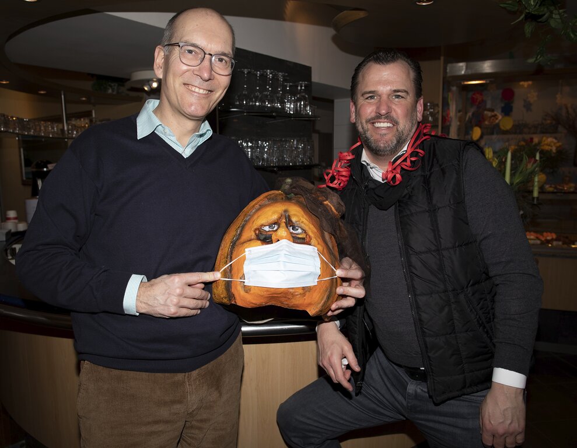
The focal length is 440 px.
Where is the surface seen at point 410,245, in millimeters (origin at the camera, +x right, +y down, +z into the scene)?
(479, 84, 1715)

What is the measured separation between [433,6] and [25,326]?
4.05 metres

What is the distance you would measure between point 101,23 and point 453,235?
3.46 meters

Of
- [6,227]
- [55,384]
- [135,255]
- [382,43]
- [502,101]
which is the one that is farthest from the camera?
[502,101]

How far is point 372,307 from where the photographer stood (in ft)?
5.96

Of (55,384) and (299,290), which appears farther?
(55,384)

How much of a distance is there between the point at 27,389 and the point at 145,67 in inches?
163

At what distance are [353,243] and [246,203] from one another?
45cm

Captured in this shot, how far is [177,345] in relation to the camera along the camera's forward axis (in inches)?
58.9

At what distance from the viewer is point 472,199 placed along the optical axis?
1.70 metres

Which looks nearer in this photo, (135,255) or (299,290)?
(299,290)

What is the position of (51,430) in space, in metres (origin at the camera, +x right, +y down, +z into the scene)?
(-1.44, 1.25, 2.64)

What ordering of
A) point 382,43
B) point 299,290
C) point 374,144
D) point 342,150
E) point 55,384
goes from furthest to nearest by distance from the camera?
point 342,150, point 382,43, point 55,384, point 374,144, point 299,290

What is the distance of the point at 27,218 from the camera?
4516mm

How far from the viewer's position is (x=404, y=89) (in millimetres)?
1842

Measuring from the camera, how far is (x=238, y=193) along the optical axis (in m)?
1.68

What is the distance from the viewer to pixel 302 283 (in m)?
1.22

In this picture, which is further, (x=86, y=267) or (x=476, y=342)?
(x=476, y=342)

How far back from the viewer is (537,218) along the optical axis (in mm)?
5125

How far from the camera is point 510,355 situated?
159cm

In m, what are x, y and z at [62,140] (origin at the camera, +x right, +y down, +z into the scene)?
(-3.41, -1.26, 6.58)

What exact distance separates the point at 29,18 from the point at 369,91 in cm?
303

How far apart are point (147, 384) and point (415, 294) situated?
3.40 ft
